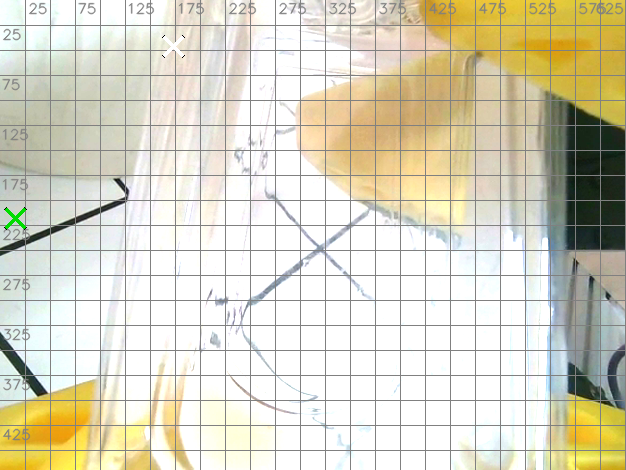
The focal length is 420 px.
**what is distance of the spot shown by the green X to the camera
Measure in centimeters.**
around 21.6 cm

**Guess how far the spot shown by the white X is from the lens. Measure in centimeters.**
around 18.4 cm

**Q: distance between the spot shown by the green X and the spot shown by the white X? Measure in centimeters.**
around 12.5 cm

